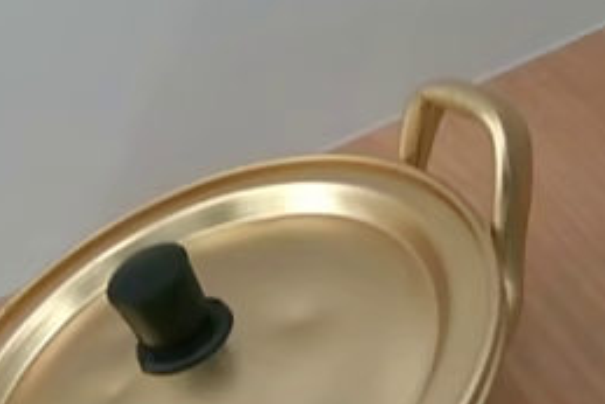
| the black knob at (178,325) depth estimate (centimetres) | 23 |
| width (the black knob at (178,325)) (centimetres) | 2 |
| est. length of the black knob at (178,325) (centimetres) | 3 |
